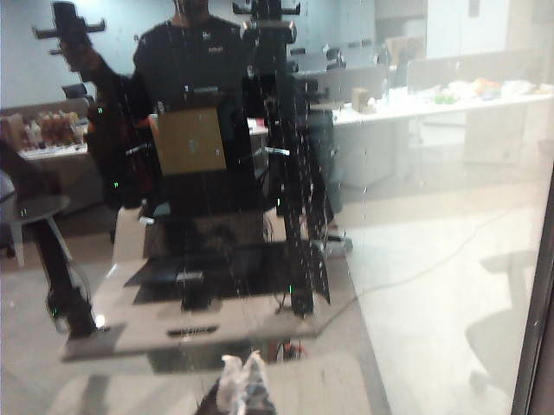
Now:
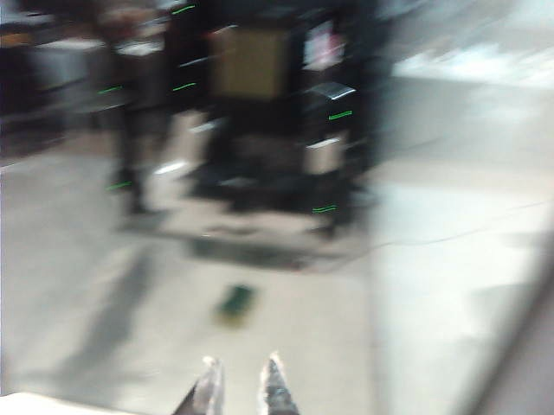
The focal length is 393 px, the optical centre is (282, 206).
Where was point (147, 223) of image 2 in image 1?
[102, 342]
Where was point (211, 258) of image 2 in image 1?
[181, 367]
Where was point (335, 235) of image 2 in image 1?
[312, 305]
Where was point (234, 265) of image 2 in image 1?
[208, 370]
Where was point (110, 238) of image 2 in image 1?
[62, 371]
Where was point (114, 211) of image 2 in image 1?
[64, 336]
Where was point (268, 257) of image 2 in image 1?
[245, 349]
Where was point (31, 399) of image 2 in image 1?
out of view
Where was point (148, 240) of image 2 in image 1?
[106, 363]
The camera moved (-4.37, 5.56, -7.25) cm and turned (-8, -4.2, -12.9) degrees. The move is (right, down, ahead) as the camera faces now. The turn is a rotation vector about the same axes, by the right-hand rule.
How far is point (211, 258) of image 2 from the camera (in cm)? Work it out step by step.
In image 1: (181, 367)
Lens distortion: small
Corrected for the turn = (181, 367) rotated by (8, 4.2, 12.9) degrees = (189, 283)
Shift in y = 283 − 258 = 25 px
Pixels from centre = 283 − 206 = 77 px
Depth = (focal length × move down − pixels from centre × move ahead) / shift = (393 × 5.56 − 77 × (-7.25)) / 25 = (2185.08 − (-558.25)) / 25 = 2743.33 / 25 = 109.7 cm
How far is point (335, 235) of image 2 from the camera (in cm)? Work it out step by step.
In image 1: (312, 305)
Lens distortion: small
Corrected for the turn = (312, 305) rotated by (8, 4.2, 12.9) degrees = (323, 256)
Shift in y = 256 − 235 = 21 px
Pixels from centre = 256 − 206 = 50 px
Depth = (focal length × move down − pixels from centre × move ahead) / shift = (393 × 5.56 − 50 × (-7.25)) / 21 = (2185.08 − (-362.5)) / 21 = 2547.58 / 21 = 121.3 cm
